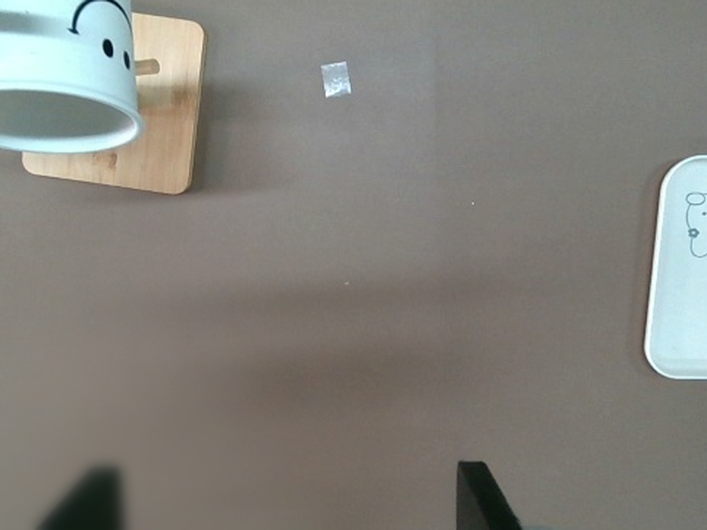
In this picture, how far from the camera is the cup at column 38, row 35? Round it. 10 inches
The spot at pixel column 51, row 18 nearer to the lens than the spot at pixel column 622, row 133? Yes
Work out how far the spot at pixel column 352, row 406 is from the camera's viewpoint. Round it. 23 inches
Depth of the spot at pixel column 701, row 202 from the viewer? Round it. 22 inches
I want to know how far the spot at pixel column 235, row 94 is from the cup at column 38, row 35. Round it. 11 inches
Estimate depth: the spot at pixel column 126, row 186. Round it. 21 inches
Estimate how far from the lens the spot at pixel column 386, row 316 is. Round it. 22 inches
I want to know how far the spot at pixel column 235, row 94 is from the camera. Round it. 21 inches
